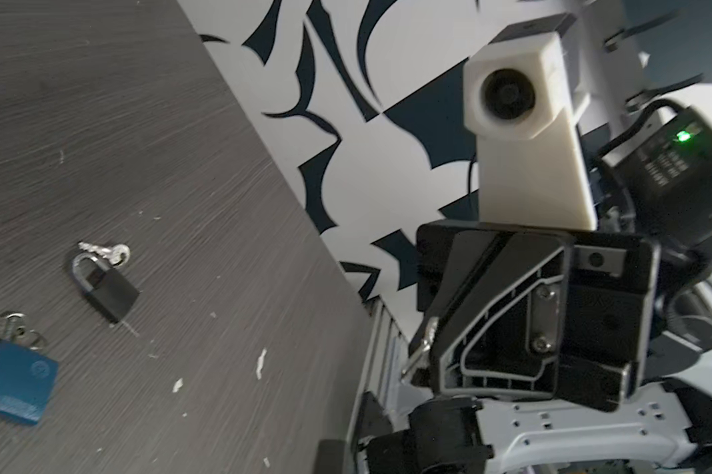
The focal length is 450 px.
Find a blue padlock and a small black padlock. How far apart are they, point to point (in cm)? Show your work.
Blue padlock: pixel (13, 393), depth ≈ 24.7 cm
Small black padlock: pixel (111, 293), depth ≈ 32.9 cm
Offset across the image ≈ 5.1 cm
Depth offset = 32.9 − 24.7 = 8.2 cm
Straight-line distance = √(offset across the image² + depth offset²) = √(5.1² + 8.2²) = 9.7 cm
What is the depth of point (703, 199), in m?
0.215
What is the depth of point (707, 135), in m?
0.214
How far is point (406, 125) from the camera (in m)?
0.661
